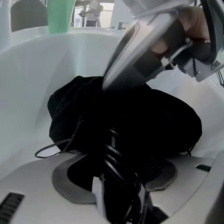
Comparing pixel (47, 143) with pixel (93, 57), the object at greater depth is pixel (93, 57).
Pixel (69, 42) sits 128 mm from the camera.
Relative to the camera, pixel (93, 42) sits at a depth of 159 mm.
Seen from the camera, pixel (99, 68) lies at a depth of 204 mm.
The distance of pixel (69, 42) from pixel (93, 42) is about 65 mm.
From the lens, pixel (73, 55) is about 160 mm away.
Pixel (159, 66) appears at a camera distance of 50 mm.
